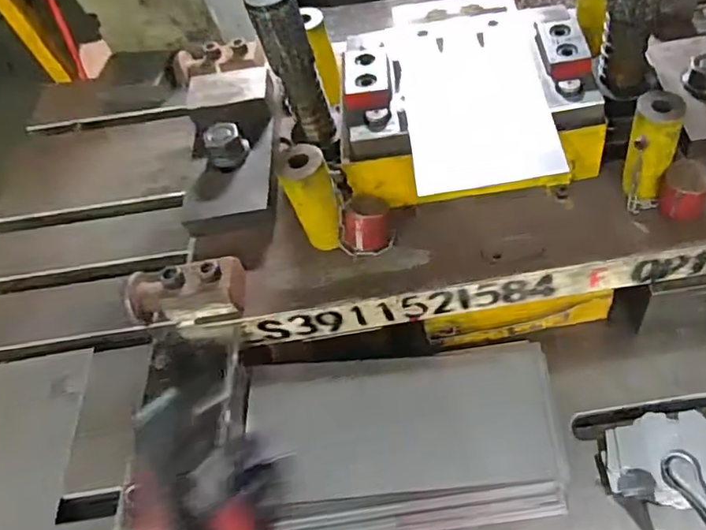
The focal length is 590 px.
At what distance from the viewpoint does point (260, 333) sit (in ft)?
1.83

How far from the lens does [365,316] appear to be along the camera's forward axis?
535mm

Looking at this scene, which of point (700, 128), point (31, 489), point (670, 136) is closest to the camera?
point (670, 136)

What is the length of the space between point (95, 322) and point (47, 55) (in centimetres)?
56.9

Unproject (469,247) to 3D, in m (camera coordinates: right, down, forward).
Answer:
(0.109, -0.016, 0.527)

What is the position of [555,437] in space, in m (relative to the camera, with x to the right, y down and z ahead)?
(0.183, 0.155, 0.500)

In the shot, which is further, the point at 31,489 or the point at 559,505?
the point at 31,489

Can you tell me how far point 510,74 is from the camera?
0.52 meters

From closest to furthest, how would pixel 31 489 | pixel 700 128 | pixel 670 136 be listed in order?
pixel 670 136 < pixel 700 128 < pixel 31 489

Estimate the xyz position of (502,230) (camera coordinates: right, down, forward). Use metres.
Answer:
(0.141, -0.032, 0.529)

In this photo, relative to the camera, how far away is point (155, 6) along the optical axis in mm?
963

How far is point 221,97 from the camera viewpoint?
634 millimetres

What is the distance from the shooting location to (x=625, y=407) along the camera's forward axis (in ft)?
1.74

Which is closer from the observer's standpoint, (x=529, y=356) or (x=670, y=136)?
(x=670, y=136)

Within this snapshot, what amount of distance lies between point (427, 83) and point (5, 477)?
56.5cm

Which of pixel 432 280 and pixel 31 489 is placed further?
pixel 31 489

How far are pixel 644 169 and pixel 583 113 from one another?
75 millimetres

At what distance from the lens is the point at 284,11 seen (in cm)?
49.1

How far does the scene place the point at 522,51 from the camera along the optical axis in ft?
1.72

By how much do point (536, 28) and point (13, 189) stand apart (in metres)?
0.75

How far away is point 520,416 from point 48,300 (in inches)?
24.99

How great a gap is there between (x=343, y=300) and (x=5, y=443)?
0.39 meters

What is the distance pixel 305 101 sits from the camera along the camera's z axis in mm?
556
